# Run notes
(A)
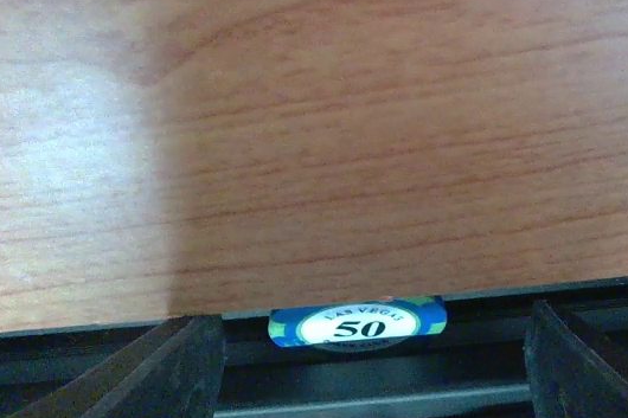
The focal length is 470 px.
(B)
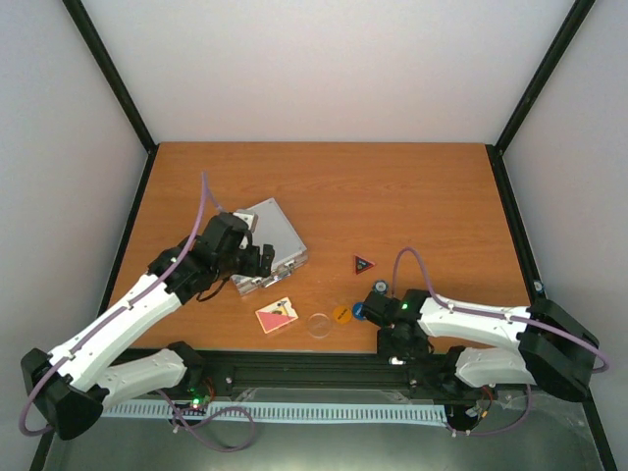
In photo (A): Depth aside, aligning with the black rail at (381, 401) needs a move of 0 centimetres right and 2 centimetres down.
